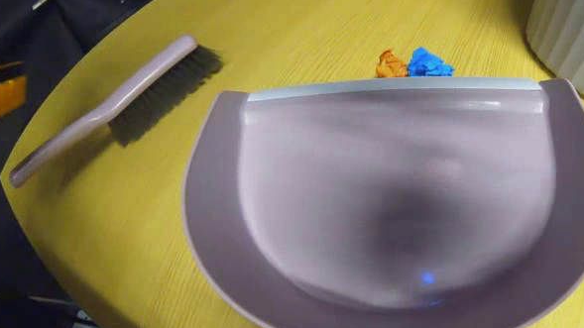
The range from the camera to the surface at 345,316 is 5.2 inches.
Comparing how far the surface at 314,241 and the surface at 142,298 are from the camera, the farther is the surface at 142,298.
From the camera's viewpoint, the farther of the surface at 534,94 and the surface at 302,15 is the surface at 302,15.
The surface at 451,9 has a depth from the camera of 12.9 inches.
The surface at 193,109 lies at roughly 13.0 inches from the camera.
The actual distance between the surface at 142,298 and the surface at 534,94 is close to 13.5 inches.
